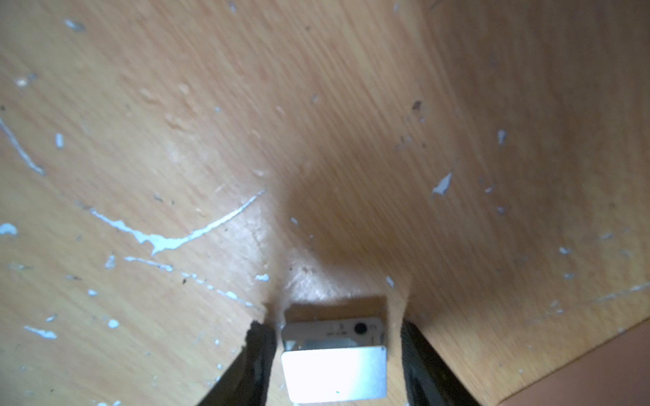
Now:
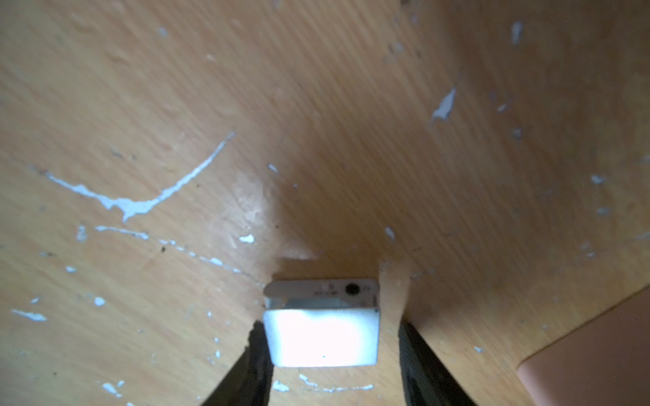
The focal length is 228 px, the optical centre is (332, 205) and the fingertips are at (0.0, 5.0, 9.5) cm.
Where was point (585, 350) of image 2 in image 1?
[556, 395]
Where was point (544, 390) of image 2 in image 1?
out of view
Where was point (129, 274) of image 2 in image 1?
[147, 301]
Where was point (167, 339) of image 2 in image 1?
[171, 362]
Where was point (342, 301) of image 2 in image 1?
[351, 341]
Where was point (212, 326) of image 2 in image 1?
[217, 353]
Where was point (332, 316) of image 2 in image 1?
[342, 354]
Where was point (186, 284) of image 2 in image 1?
[199, 313]
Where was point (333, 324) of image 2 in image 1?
[343, 361]
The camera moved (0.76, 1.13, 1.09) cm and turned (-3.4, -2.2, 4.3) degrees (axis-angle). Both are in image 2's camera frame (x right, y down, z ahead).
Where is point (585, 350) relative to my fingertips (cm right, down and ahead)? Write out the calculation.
In image 1: (556, 395)
Lens distortion: small, but non-square pixels can throw off triangulation
Depth: about 8.9 cm
Right of the camera: about 9.9 cm
Down from the camera: about 5.4 cm
Offset = (right, down, depth) - fingertips = (9.9, 5.4, 8.9) - (0.0, 5.0, 9.5) = (9.9, 0.4, -0.6) cm
Would the fingertips close on that exact spot? no
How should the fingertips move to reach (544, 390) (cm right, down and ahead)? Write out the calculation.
In image 1: out of view, so can't triangulate
Depth: about 9.3 cm
Right of the camera: about 8.7 cm
Down from the camera: about 7.1 cm
Offset = (right, down, depth) - fingertips = (8.7, 7.1, 9.3) - (0.0, 5.0, 9.5) = (8.7, 2.1, -0.2) cm
Would the fingertips close on that exact spot? no
